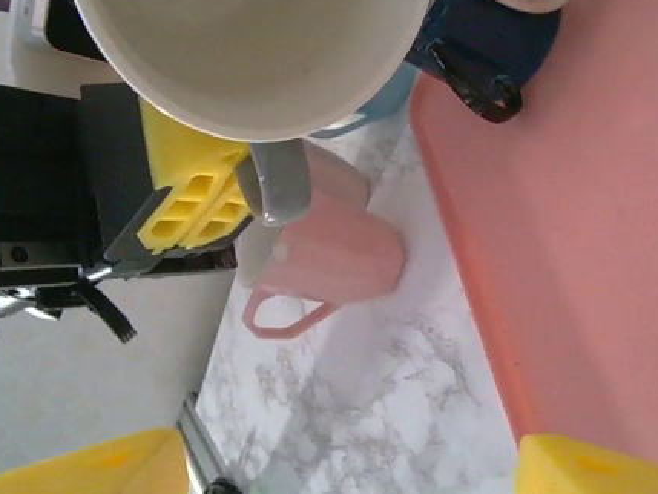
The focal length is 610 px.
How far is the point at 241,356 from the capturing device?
720mm

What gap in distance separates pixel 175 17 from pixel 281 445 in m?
0.473

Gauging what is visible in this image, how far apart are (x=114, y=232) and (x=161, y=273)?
0.044 meters

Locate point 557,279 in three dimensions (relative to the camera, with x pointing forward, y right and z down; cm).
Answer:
(32.7, 12.5, 1.8)

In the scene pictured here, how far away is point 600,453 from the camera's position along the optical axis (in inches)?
3.20

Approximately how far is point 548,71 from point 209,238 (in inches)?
10.30

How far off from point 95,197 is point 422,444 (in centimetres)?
27.9

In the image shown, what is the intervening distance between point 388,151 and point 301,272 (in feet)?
0.544

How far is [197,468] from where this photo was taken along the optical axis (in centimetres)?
75.6

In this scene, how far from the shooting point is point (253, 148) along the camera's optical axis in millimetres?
163

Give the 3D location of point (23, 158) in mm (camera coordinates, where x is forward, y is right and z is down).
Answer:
(208, -105, -30)

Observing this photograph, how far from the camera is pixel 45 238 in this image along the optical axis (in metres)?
0.213

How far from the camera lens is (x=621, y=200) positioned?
0.991 ft

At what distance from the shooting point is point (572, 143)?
1.117ft

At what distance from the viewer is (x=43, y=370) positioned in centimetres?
77.6

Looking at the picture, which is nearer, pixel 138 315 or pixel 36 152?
pixel 36 152

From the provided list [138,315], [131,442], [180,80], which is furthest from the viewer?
[138,315]

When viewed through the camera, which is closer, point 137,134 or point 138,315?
point 137,134

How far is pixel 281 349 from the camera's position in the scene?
24.67 inches

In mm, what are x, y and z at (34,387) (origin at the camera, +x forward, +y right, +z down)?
(774, -371, 176)

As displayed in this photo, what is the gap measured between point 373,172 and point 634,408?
326mm

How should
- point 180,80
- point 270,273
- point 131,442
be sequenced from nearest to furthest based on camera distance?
point 131,442 < point 180,80 < point 270,273

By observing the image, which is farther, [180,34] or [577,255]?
[577,255]
